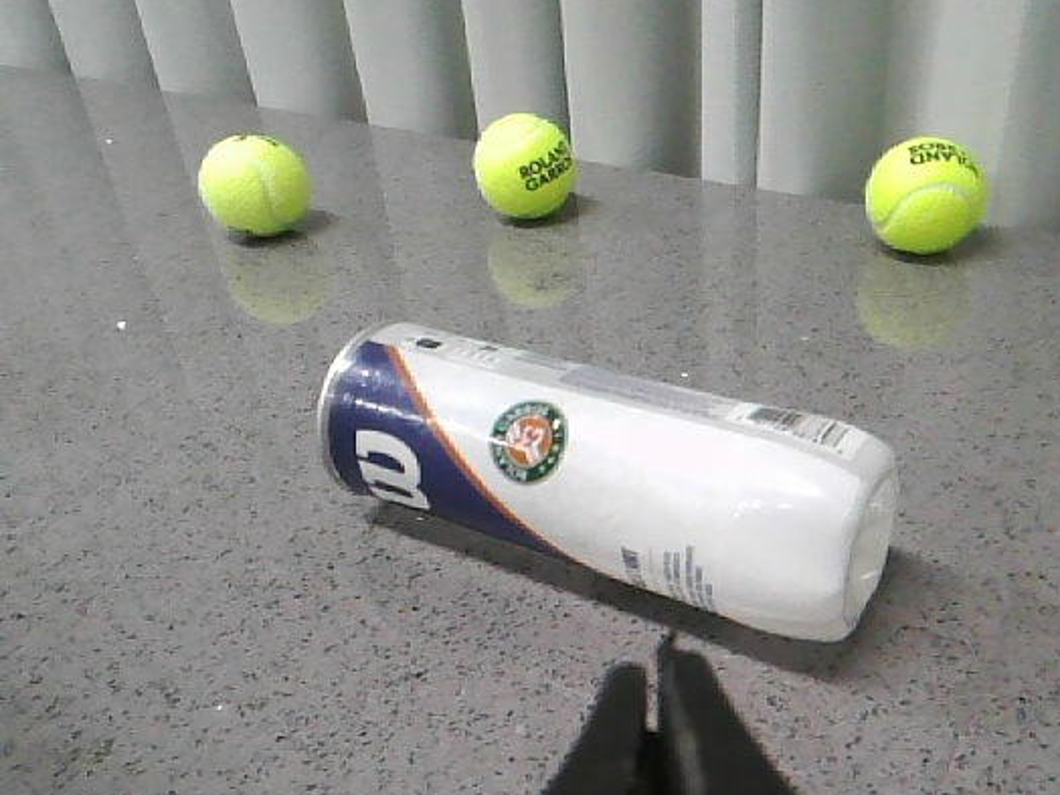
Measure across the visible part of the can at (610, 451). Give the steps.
Actual size ≈ 6.6 cm
Edge pixels: (577, 561), (633, 377)
Size in pixels = √((633 - 577)² + (561 - 377)²) = 192 px
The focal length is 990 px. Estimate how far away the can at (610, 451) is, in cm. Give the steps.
Distance from the camera = focal length · actual size / size in pixels = 990 · 6.6 / 192 = 34.0 cm
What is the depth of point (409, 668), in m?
0.34
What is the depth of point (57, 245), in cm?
66.5
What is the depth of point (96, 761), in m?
0.31
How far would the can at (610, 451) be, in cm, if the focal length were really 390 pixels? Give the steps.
Distance from the camera = focal length · actual size / size in pixels = 390 · 6.6 / 192 = 13.4 cm
